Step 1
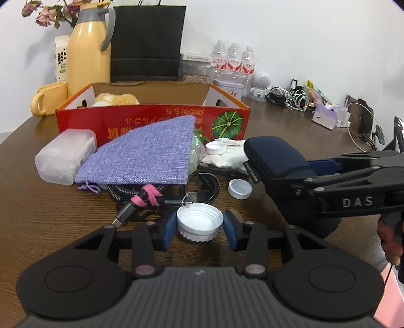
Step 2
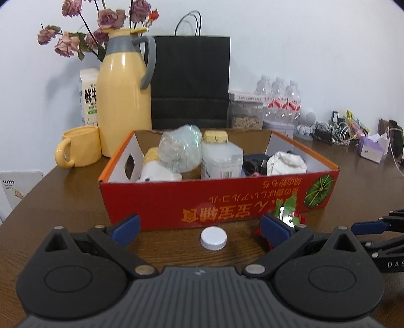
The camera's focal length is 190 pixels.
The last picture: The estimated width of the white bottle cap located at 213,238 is 3.0cm.
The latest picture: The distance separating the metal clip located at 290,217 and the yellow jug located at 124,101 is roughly 38.7cm.
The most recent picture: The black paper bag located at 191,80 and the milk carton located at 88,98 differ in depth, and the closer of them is the milk carton.
